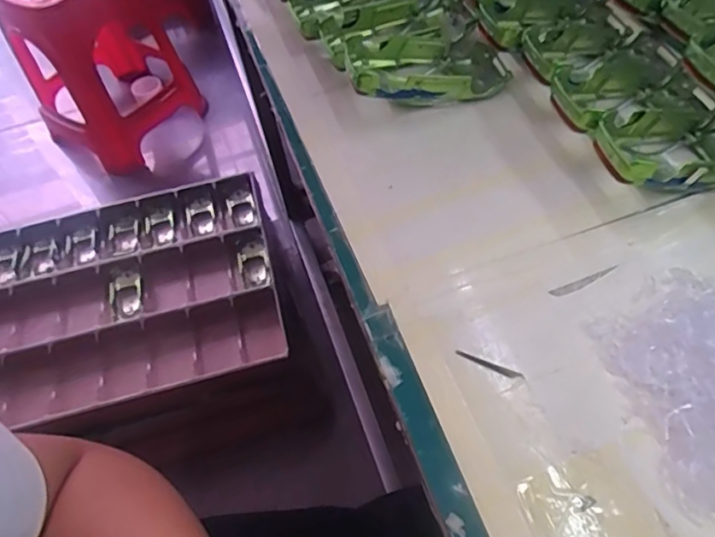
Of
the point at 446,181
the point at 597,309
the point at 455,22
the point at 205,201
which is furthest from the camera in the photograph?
the point at 205,201

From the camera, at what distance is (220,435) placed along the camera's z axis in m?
1.059

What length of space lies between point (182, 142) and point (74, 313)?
714 millimetres

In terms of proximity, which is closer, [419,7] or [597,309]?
[597,309]

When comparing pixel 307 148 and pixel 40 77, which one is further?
pixel 40 77

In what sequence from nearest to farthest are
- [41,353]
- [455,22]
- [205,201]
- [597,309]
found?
[597,309]
[455,22]
[41,353]
[205,201]

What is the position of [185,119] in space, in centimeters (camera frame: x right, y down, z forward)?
(-48.1, -41.8, 159.6)

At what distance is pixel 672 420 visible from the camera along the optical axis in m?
0.293

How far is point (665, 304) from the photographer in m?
0.332

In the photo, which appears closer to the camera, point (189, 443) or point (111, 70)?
point (189, 443)

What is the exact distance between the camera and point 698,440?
279 millimetres

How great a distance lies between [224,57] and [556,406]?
1.628 m

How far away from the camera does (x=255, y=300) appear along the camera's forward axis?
3.378ft

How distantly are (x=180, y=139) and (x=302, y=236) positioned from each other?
2.200ft

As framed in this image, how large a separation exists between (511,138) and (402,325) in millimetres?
180

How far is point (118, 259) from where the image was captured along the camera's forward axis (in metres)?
1.123

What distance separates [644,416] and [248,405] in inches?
31.78

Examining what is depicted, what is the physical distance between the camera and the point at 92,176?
1.636m

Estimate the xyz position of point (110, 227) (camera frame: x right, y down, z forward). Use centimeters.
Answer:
(-50.1, -8.4, 116.0)

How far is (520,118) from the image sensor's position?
1.445 feet

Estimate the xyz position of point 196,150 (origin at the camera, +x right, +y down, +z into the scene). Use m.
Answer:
(-0.463, -0.342, 1.642)

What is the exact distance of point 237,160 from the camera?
1722 millimetres

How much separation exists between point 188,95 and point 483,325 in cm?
147.7
